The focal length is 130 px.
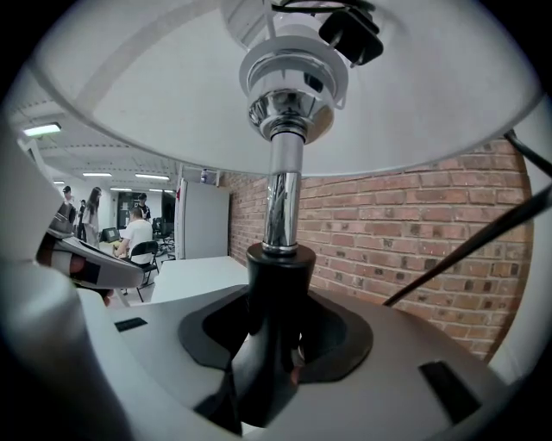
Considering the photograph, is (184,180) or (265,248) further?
(184,180)

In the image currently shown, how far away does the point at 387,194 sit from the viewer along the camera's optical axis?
0.406 m

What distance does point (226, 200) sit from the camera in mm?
1488

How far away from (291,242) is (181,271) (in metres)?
0.998

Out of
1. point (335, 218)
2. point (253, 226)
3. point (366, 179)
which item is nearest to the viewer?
point (366, 179)

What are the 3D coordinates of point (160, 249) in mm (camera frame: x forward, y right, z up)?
(3353, -3763, -953)

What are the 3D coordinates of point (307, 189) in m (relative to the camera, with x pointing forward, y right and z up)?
(0.710, 0.172, 0.174)

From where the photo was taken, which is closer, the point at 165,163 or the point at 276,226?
the point at 276,226

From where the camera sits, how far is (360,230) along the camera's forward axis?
0.485 meters

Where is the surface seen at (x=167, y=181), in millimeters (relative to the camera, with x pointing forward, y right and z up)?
(4031, -4182, 1490)

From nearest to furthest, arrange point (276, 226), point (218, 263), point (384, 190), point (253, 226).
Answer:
point (276, 226) → point (384, 190) → point (218, 263) → point (253, 226)

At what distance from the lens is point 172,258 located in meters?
3.099

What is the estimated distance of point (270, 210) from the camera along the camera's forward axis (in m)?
0.069

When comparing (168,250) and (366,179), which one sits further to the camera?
(168,250)

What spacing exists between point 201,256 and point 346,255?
54.79 inches

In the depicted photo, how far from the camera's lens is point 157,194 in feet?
13.967

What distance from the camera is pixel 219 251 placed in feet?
4.700

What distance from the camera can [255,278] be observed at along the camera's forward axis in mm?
70

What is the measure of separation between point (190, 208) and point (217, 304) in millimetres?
1457

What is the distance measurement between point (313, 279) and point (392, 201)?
0.523m

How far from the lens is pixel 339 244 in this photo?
556 millimetres

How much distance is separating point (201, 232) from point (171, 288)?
2.845 ft

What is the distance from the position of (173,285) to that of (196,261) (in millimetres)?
476
